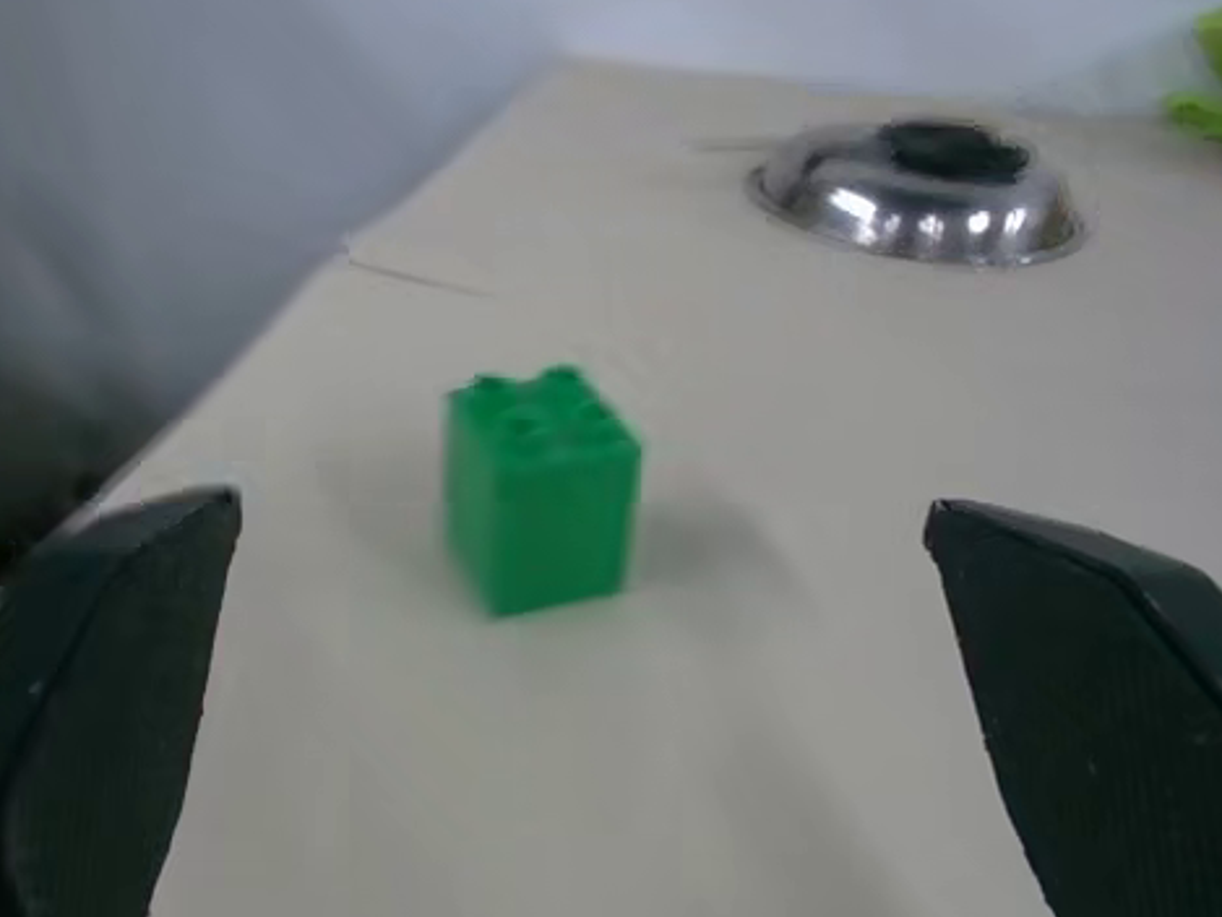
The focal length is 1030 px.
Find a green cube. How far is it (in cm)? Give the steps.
Location: (543, 459)
Opposite edges: (543, 373), (543, 605)
Size in pixels = 605 − 373 = 232 px
Real size ≈ 5.8 cm
Distance = focal length × real size ÷ size in pixels = 1030 × 5.8 ÷ 232 = 25.8 cm
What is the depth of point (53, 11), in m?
0.795
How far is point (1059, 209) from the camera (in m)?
0.467
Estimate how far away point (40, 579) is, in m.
0.074
